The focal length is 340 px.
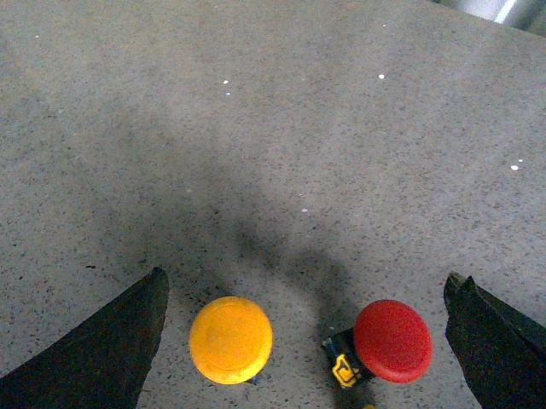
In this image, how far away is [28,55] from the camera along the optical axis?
0.36 m

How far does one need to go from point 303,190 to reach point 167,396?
178 mm

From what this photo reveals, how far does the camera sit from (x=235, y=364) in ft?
0.46

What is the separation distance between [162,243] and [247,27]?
1.007 ft

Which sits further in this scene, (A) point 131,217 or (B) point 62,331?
(A) point 131,217

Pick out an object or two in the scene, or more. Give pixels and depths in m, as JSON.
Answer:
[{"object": "small domed plastic yellow button", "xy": [231, 340], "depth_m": 0.147}, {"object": "round-capped red button", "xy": [392, 340], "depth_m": 0.157}]

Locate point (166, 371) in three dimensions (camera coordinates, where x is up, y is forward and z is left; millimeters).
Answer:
(-99, 207, 65)

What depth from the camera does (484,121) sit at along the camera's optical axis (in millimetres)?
357

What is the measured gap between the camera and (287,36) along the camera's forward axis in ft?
1.37

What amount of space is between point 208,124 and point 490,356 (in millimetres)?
292

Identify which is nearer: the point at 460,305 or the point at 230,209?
the point at 460,305

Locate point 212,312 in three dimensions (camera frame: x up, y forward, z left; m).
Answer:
(-0.047, 0.155, 0.028)

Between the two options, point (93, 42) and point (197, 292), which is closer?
point (197, 292)

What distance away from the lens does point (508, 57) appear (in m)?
0.43

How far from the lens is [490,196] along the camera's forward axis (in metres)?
0.30

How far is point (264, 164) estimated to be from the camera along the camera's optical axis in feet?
0.99

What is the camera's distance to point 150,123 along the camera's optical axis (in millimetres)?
319
